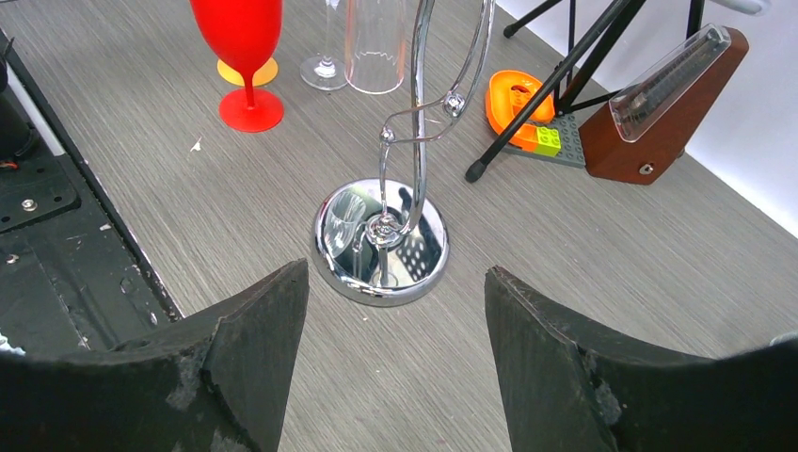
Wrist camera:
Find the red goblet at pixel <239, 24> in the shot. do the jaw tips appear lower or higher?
Lower.

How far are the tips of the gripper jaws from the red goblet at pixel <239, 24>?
About 32.4 centimeters.

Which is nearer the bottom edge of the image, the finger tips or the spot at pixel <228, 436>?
The spot at pixel <228, 436>.

